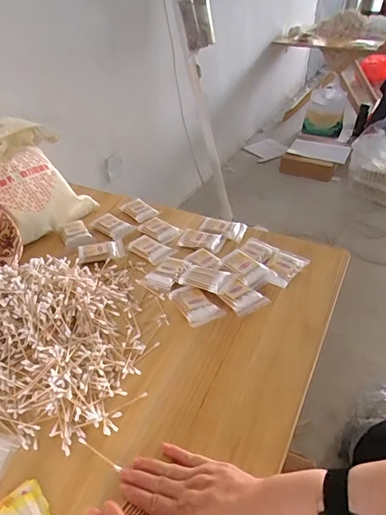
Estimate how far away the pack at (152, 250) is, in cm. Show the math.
Edges: (127, 246), (177, 250)
Physical size ≈ 10.1 cm
Size in the image = √((177 − 127)² + (250 − 246)²) = 50 px
Focal length ≈ 420 px
Depth = focal length × physical size / size in the image = 420 × 10.1 / 50 = 84.8 cm
